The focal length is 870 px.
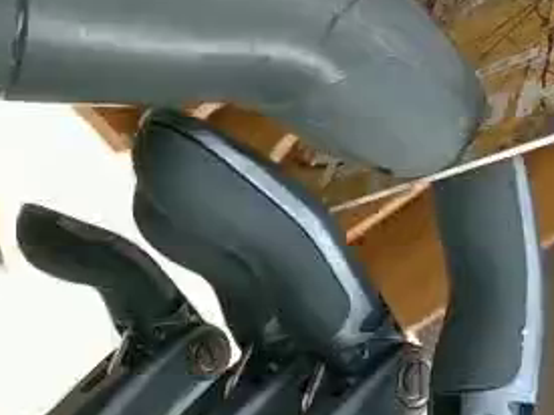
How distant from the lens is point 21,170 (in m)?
0.331

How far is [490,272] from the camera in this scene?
0.433 feet

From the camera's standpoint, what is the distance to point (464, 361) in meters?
0.130

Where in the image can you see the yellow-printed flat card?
(538, 9)

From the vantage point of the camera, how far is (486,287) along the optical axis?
0.132 meters

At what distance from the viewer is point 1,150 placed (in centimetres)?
32.2
